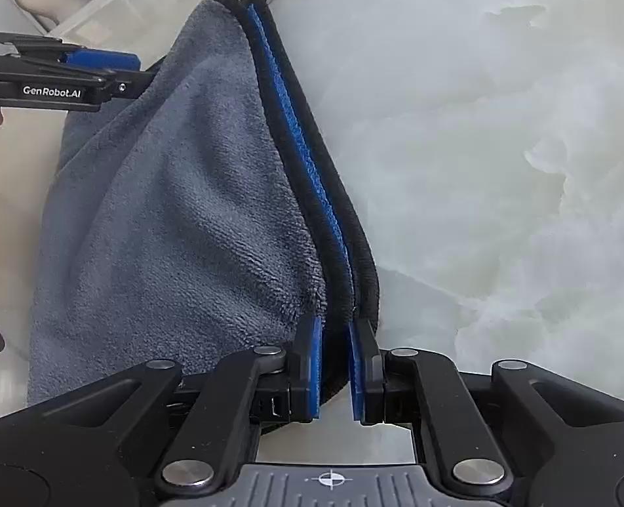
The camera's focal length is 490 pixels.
Question: Which is further into the scene, the spot at column 4, row 132 or the spot at column 215, row 435?
Answer: The spot at column 4, row 132.

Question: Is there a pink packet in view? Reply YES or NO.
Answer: NO.

Question: Which of the spot at column 188, row 53 or the towel located at column 174, row 209 is the shorter distance from the camera?
Answer: The towel located at column 174, row 209.

